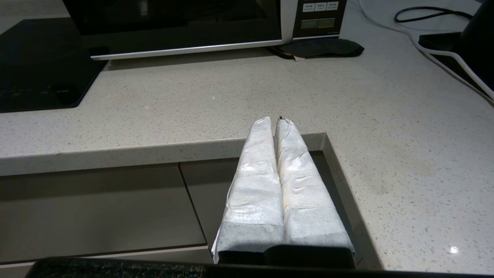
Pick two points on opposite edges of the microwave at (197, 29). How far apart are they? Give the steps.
True size ~ 47.2 cm
Opposite edges: (78, 29), (339, 29)
Size in the image = 339 - 78 = 261 px
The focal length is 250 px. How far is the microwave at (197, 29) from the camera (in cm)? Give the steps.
Distance = focal length * true size / size in the image = 250 * 47.2 / 261 = 45.2 cm
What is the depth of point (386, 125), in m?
0.356
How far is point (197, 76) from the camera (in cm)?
46.6
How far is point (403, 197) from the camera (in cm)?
27.6
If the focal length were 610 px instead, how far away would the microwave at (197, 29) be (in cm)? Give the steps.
Distance = focal length * true size / size in the image = 610 * 47.2 / 261 = 110.3 cm
